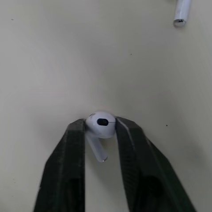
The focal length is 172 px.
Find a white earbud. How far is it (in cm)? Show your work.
Pixel: (99, 121)
Edge pixels: (97, 159), (101, 111)
Span in pixels = √((101 − 97)² + (159 − 111)²) = 48 px
Physical span ≈ 2.8 cm
Distance = focal length × physical span ÷ span in pixels = 172 × 2.8 ÷ 48 = 10.0 cm
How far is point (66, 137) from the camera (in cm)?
7.6
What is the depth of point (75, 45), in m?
0.099
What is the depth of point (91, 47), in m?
0.099
